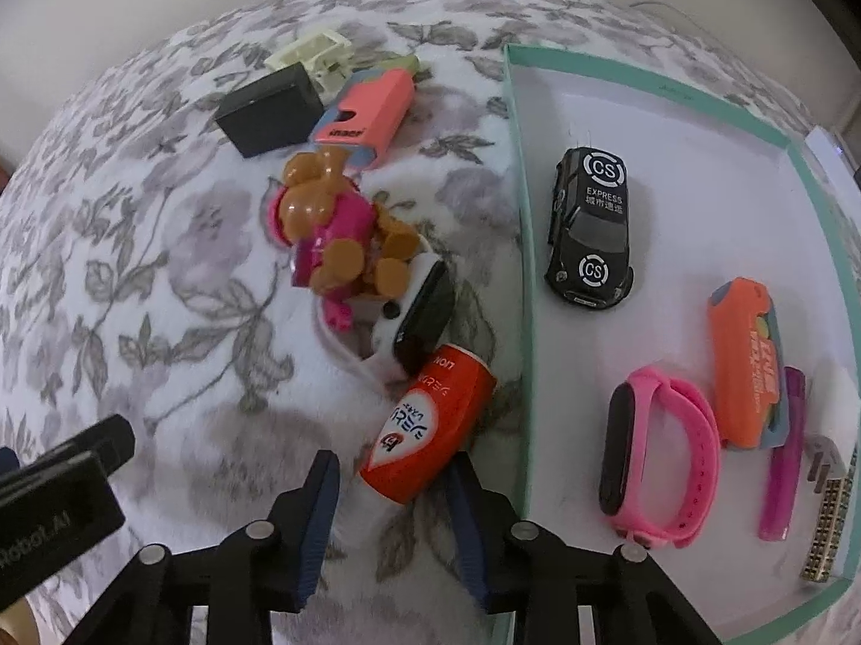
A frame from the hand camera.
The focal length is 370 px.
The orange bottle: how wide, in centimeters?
roughly 2.3 centimetres
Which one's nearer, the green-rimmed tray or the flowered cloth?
the green-rimmed tray
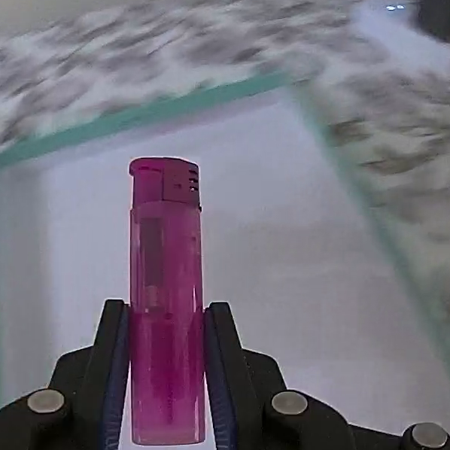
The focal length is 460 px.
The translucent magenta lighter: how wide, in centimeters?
roughly 2.0 centimetres
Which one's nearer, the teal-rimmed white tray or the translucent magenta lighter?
the translucent magenta lighter
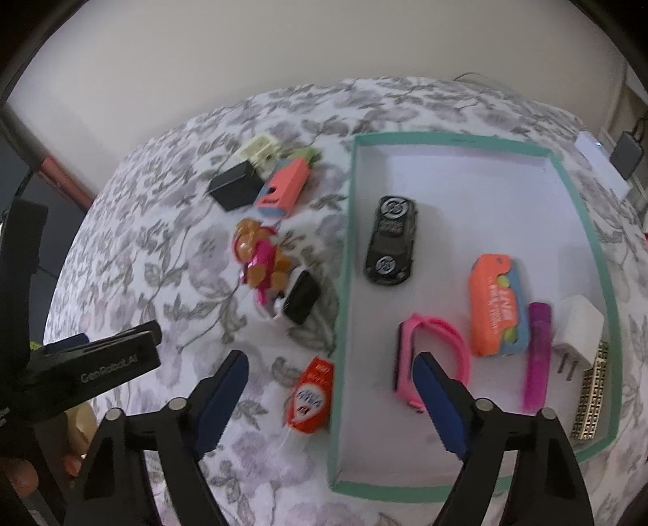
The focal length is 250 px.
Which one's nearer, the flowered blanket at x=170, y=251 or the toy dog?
the toy dog
